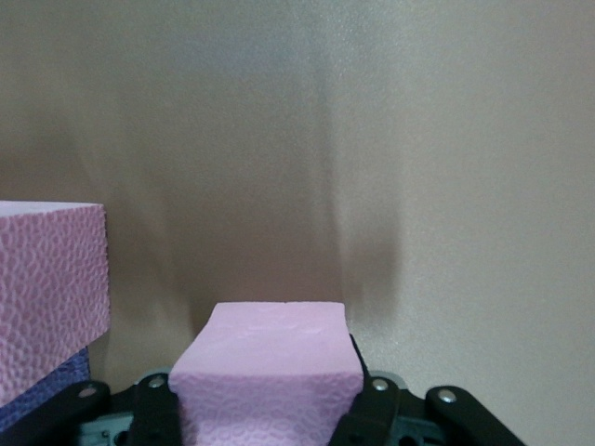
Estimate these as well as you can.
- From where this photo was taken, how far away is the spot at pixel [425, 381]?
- 167 mm
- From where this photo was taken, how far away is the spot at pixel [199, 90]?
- 153 mm
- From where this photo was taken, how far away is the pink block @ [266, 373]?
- 106 mm
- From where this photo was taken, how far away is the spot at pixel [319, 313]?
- 150 mm
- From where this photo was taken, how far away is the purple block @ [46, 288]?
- 127 mm
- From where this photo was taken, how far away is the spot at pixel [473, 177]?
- 154 mm
